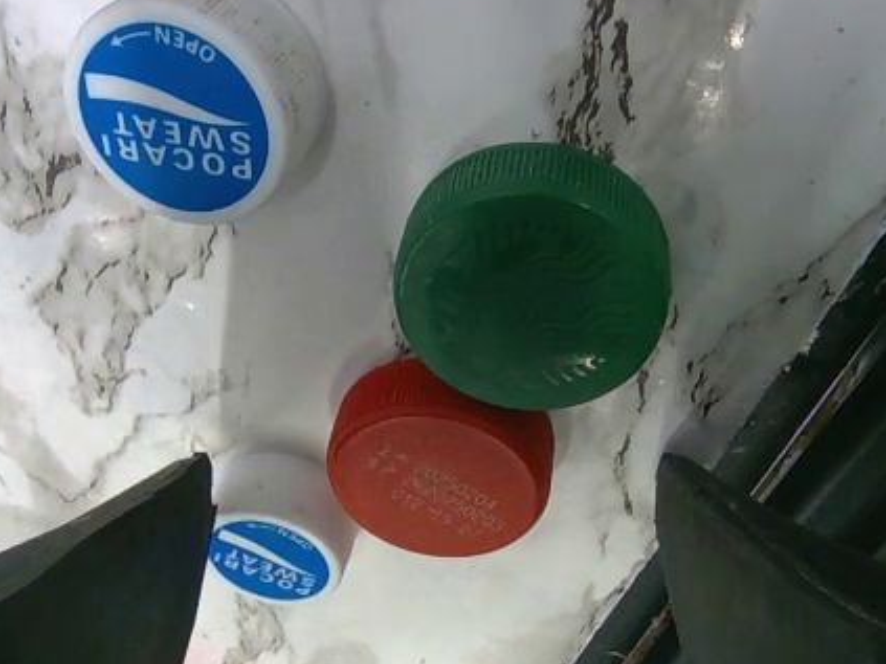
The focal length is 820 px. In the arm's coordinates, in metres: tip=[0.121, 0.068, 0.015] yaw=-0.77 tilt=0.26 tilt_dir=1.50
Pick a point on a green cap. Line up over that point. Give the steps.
Green cap: at (530, 275)
Spot straight below the gripper: (432, 482)
Error right in the image ~ 0.016 m
Error up in the image ~ 0.048 m
Image right, in the arm's axes = (cos(yaw), sin(yaw)) = (cos(-0.77), sin(-0.77)) = (0.718, -0.696)
Image up, in the arm's axes = (-sin(yaw), cos(yaw)) = (0.696, 0.718)
Move = error right * image right + error up * image up = 0.016 * (0.718, -0.696) + 0.048 * (0.696, 0.718) = (0.045, 0.023) m
New position = tip + move = (0.121, 0.068) + (0.045, 0.023) = (0.166, 0.091) m
Distance to move = sqrt(0.045**2 + 0.023**2) = 0.051 m
Already lined up (within 0.02 m)? 0.051 >= 0.02, so no
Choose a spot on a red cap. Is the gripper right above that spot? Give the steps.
Red cap: at (443, 472)
Spot straight below the gripper: (432, 482)
Error right in the image ~ 0.002 m
Error up in the image ~ 0.008 m
Image right, in the arm's axes = (cos(yaw), sin(yaw)) = (cos(-0.77), sin(-0.77)) = (0.718, -0.696)
Image up, in the arm's axes = (-sin(yaw), cos(yaw)) = (0.696, 0.718)
Move = error right * image right + error up * image up = 0.002 * (0.718, -0.696) + 0.008 * (0.696, 0.718) = (0.007, 0.004) m
New position = tip + move = (0.121, 0.068) + (0.007, 0.004) = (0.128, 0.072) m
Distance to move = sqrt(0.007**2 + 0.004**2) = 0.008 m
Lined up (within 0.02 m)? 0.008 < 0.02, so yes
